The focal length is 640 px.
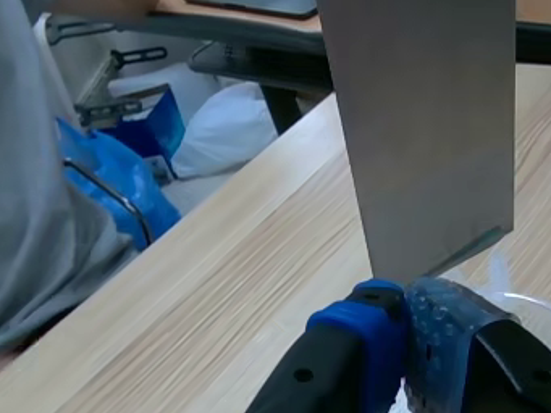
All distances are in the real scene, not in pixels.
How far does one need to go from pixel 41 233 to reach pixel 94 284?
0.082m

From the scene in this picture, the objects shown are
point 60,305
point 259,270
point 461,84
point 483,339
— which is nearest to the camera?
point 483,339

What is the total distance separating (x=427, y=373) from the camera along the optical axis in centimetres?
11.2

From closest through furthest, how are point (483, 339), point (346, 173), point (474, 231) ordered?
point (483, 339) → point (474, 231) → point (346, 173)

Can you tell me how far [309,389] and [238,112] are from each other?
1.901 m

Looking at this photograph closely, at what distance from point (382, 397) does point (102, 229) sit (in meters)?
0.702

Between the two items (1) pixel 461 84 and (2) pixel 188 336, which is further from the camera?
(2) pixel 188 336

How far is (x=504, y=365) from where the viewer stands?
0.291ft

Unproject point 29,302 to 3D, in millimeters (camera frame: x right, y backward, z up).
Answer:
(-251, -681, -101)

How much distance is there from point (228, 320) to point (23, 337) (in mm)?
359

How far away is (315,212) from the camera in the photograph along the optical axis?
46.2cm

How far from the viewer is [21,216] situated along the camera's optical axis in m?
0.684

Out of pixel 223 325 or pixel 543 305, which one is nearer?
pixel 543 305

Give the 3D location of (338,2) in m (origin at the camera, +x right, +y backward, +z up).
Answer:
(0.011, -0.112, 0.035)

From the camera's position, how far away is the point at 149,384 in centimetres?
37.7

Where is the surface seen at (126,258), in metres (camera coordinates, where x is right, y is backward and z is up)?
(-0.176, -0.786, -0.065)

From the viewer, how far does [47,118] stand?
29.02 inches

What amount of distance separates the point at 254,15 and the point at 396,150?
0.772m

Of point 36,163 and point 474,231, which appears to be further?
point 36,163

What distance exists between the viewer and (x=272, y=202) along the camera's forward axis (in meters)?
0.494

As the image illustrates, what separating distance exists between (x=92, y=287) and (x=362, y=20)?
661 millimetres

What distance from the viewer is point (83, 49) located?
2.172 m

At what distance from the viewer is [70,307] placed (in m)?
0.699
